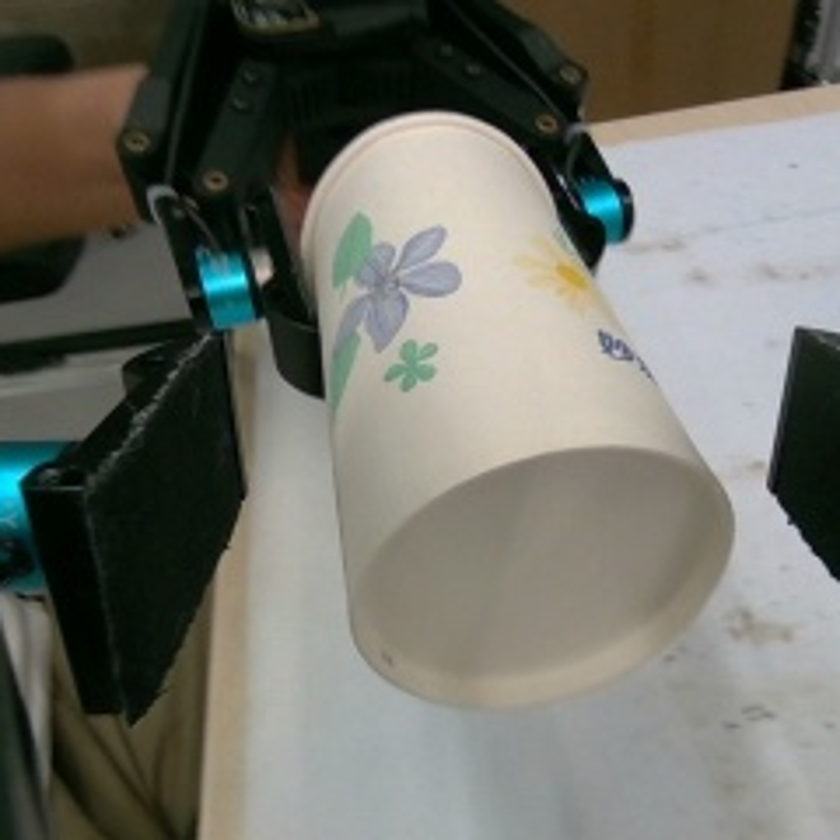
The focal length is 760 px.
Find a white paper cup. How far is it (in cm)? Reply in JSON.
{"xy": [537, 509], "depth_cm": 8.6}
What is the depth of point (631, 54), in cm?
174.8
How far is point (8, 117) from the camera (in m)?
0.308
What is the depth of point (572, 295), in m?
0.104
